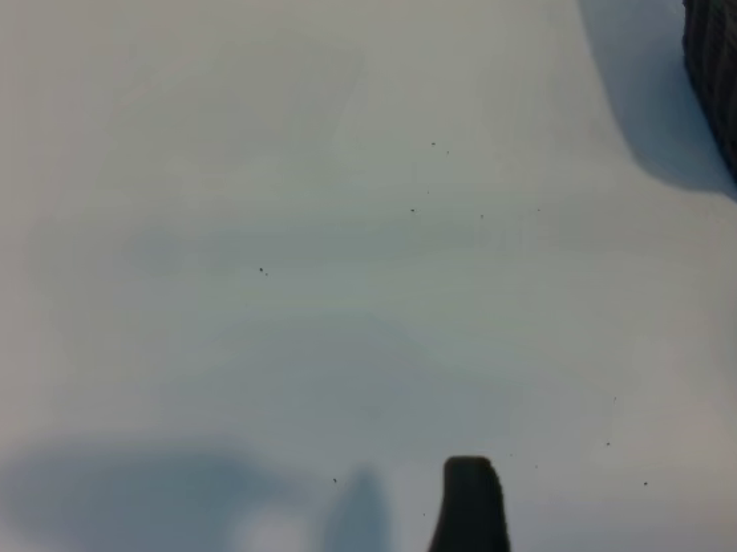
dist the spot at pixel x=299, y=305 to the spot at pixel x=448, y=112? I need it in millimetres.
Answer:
~114 millimetres
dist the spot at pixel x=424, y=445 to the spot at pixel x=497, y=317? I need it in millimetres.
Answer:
~54 millimetres
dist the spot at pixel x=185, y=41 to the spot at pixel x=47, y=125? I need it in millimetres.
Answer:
~74 millimetres
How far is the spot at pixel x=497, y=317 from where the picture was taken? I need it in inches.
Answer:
~9.5 inches
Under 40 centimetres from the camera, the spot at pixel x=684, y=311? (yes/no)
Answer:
Yes
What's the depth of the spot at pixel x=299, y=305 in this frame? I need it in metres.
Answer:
~0.245 metres
